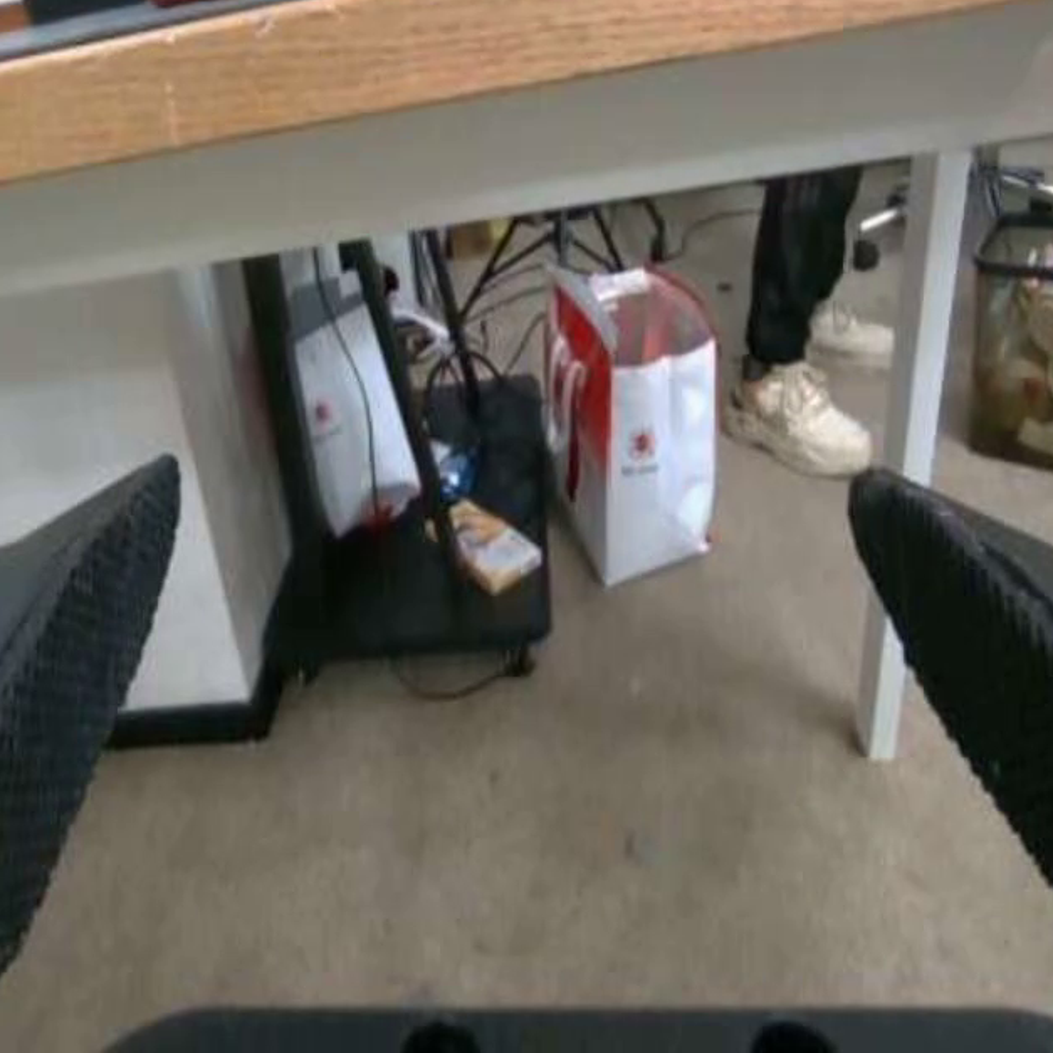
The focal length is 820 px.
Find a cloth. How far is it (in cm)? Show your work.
Pixel: (801, 249)
Opposite edges: (754, 255), (842, 272)
Size in the image = sqrt((842 - 754)^2 + (272 - 255)^2) = 90 px
True size ≈ 16.4 cm
Distance = focal length * true size / size in the image = 820 * 16.4 / 90 = 149.4 cm
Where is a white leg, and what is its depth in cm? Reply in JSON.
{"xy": [936, 215], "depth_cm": 76.9}
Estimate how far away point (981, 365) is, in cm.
142.6
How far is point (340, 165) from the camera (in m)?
0.26
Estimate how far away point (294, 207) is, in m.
0.27
